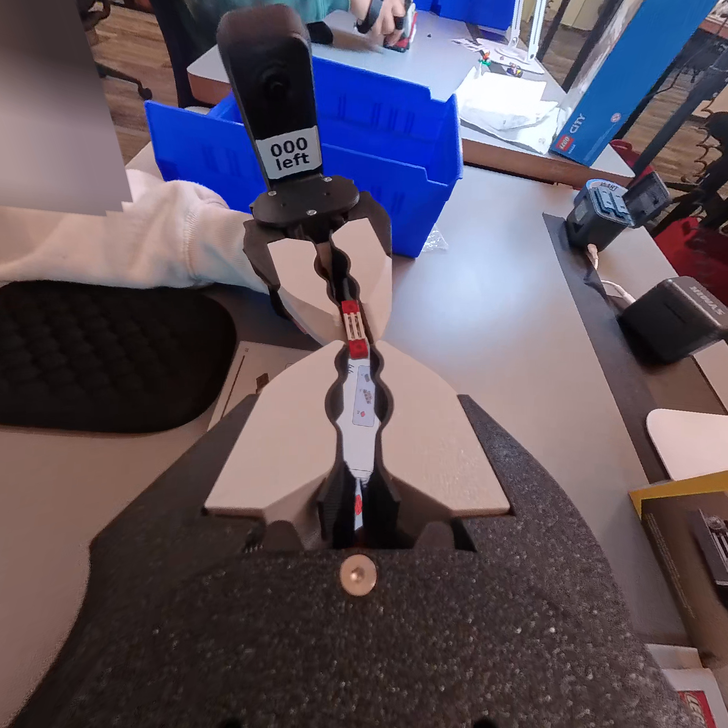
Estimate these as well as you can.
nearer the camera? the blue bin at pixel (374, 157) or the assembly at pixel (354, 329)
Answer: Of the two, the blue bin at pixel (374, 157) and the assembly at pixel (354, 329), the one nearest the camera is the assembly.
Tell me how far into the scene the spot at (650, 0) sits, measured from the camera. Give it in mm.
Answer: The estimated depth of the spot at (650, 0) from the camera is 380 mm.
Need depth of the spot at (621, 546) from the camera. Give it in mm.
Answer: The distance between the lens and the spot at (621, 546) is 227 mm.
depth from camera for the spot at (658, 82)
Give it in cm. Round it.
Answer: Measured from the camera, the spot at (658, 82) is 204 cm away.
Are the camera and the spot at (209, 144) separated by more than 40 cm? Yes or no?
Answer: No.
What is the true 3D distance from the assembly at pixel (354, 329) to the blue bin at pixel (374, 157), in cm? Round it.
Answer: The distance from the assembly at pixel (354, 329) to the blue bin at pixel (374, 157) is 21 cm.
